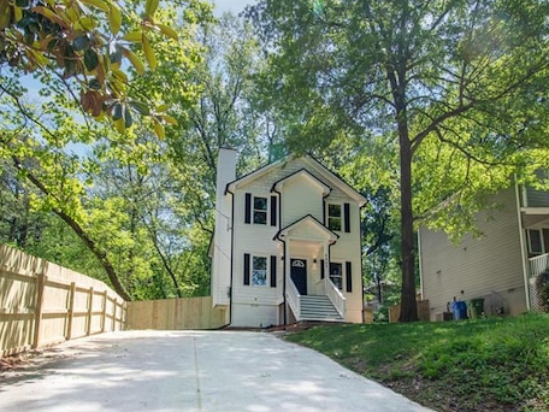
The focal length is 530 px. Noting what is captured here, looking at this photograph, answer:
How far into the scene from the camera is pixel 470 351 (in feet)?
23.0

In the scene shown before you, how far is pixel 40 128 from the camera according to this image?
468 inches

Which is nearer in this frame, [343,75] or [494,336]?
[494,336]

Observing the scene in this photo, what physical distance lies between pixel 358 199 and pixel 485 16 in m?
10.9

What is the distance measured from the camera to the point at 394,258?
35.2 metres

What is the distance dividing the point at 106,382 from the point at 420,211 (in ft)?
53.9

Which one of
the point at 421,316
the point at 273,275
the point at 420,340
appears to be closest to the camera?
the point at 420,340

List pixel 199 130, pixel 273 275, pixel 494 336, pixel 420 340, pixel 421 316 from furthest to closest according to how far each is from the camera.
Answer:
pixel 199 130, pixel 421 316, pixel 273 275, pixel 420 340, pixel 494 336

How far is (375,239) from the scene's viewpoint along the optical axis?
35942 mm

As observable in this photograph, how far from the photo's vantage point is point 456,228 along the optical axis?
767 inches

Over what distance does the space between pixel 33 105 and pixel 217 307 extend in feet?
38.7

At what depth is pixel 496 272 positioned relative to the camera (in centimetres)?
2116

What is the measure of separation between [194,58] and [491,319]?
867 cm

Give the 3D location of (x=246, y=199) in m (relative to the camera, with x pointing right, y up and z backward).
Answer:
(-1.21, 0.28, -22.27)

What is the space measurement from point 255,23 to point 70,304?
10.2m

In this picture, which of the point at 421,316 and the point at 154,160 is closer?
the point at 154,160

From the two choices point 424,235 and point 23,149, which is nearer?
point 23,149

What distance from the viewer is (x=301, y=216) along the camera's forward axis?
73.7 ft

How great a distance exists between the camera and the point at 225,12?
32.2 m

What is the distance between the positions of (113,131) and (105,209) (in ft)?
54.7

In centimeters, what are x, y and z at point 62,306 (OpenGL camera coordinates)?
(-441, -208, -1079)

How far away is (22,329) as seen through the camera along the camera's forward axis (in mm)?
8403

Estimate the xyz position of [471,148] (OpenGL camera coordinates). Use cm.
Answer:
(654, 191, -1781)
